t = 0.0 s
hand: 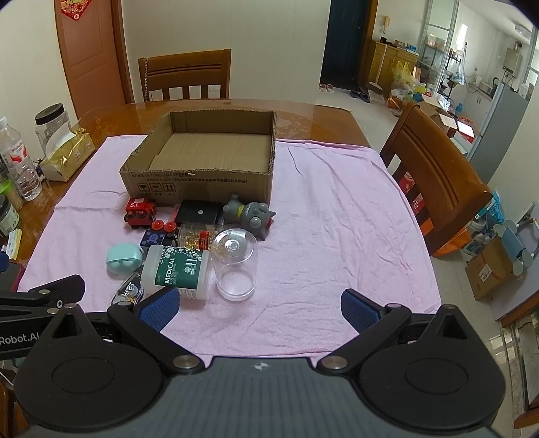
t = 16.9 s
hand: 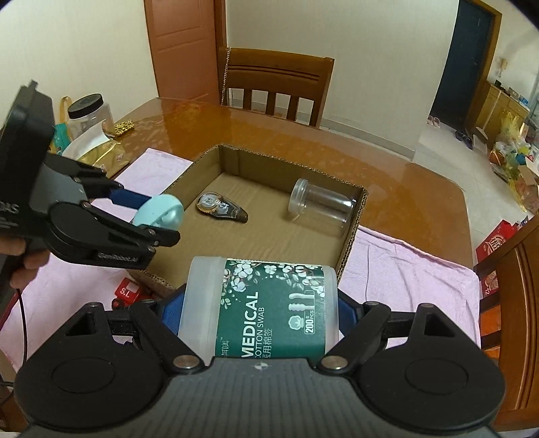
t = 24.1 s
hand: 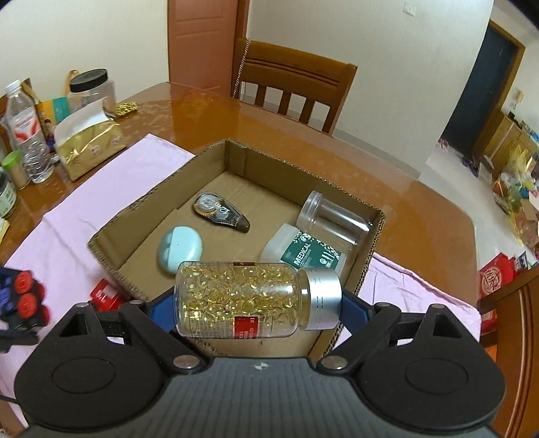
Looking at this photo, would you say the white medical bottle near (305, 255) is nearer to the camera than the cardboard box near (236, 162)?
Yes.
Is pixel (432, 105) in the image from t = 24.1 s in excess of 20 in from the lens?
Yes.
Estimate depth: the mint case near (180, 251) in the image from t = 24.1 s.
10.5 in.
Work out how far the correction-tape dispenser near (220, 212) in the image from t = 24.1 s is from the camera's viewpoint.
12.7 in.
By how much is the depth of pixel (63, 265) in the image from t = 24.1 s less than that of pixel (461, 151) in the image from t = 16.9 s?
69.3 in.
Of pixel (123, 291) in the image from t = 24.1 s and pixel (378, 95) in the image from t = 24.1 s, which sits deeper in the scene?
Pixel (378, 95) in the image from t = 24.1 s.
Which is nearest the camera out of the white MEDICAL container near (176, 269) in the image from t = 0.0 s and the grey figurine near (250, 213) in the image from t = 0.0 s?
The white MEDICAL container.
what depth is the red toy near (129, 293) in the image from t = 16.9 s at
11.0 in.
